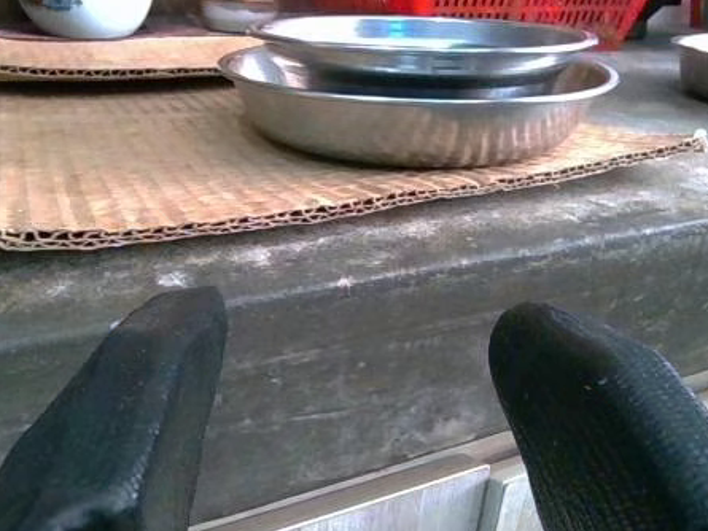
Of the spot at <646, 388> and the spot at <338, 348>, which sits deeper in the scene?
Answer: The spot at <338, 348>
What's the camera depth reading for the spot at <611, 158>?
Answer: 24.4 centimeters
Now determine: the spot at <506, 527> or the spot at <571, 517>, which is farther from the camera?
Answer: The spot at <506, 527>
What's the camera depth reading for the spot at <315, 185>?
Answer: 21.1 centimeters
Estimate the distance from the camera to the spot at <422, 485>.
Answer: 22.8 centimeters
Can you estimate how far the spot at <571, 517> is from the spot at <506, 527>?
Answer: 19.6 centimeters
